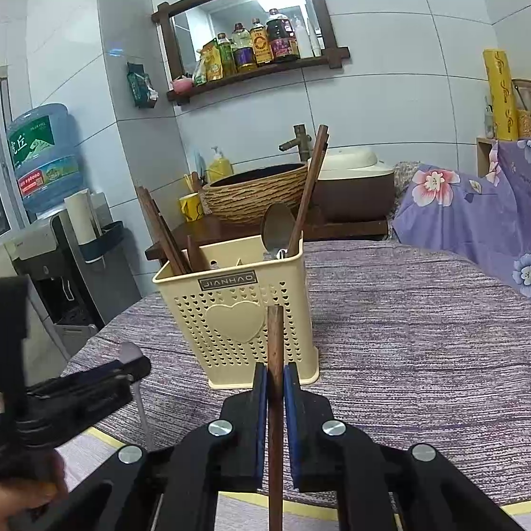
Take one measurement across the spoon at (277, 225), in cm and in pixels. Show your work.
Actual span ≈ 5.4 cm
Edges: (270, 254), (284, 203)
Apparent span = √((284 − 270)² + (254 − 203)²) = 53 px
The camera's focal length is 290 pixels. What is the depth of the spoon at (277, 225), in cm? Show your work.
Distance from the camera = focal length × actual span ÷ apparent span = 290 × 5.4 ÷ 53 = 29.5 cm
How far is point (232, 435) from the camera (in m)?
0.074
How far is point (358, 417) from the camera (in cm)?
26.4
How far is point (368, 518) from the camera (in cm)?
4.3
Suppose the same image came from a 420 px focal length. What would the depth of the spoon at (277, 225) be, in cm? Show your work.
Distance from the camera = focal length × actual span ÷ apparent span = 420 × 5.4 ÷ 53 = 42.8 cm
